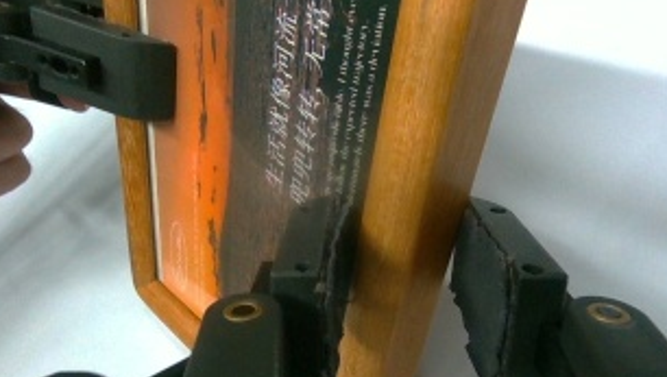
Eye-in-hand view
point x=290, y=275 observed depth (cm) = 7.1
point x=661, y=62 z distance from camera (cm) = 17.8
Distance (point x=565, y=365, point x=661, y=62) (cm) = 16.3
point x=410, y=317 depth (from camera) (cm) = 9.2
measured depth of point x=554, y=253 (cm) = 15.7
